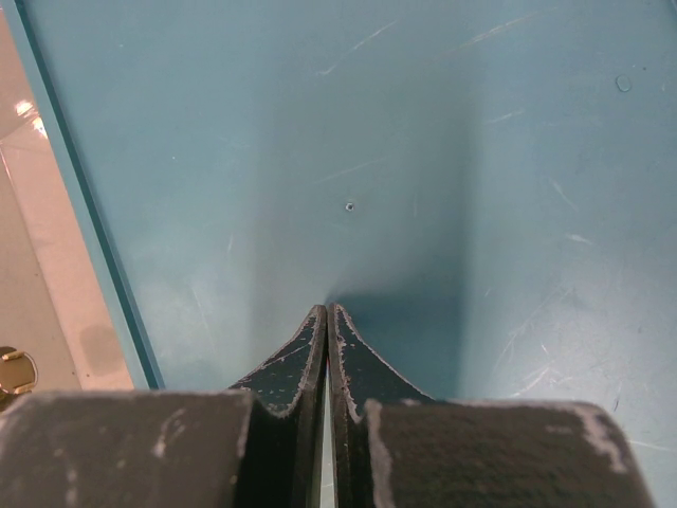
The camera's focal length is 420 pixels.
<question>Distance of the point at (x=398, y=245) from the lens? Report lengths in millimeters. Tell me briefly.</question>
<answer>Close to 145mm.</answer>
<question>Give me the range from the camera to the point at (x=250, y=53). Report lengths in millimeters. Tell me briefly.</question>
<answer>Maybe 159mm.</answer>
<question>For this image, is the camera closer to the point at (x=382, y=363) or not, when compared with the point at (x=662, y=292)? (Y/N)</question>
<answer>Y.</answer>
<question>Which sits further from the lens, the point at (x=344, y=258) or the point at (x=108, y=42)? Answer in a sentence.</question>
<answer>That would be the point at (x=108, y=42).</answer>
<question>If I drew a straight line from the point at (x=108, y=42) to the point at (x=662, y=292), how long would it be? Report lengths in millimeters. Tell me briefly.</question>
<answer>230mm or so.</answer>
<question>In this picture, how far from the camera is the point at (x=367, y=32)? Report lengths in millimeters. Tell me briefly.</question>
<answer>146mm from the camera.</answer>
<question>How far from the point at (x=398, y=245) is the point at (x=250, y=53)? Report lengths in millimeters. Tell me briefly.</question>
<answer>Roughly 94mm.</answer>
